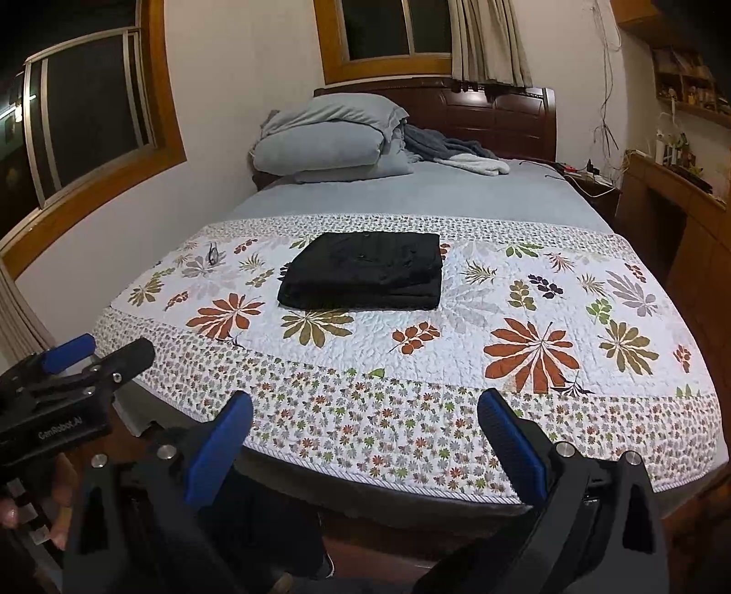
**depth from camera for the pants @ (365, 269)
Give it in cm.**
Around 53.4 cm

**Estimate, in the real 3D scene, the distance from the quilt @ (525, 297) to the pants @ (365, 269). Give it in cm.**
Around 32.7 cm

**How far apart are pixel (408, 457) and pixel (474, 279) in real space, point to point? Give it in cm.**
Around 40.4 cm

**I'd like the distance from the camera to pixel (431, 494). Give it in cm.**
Around 27.9 cm

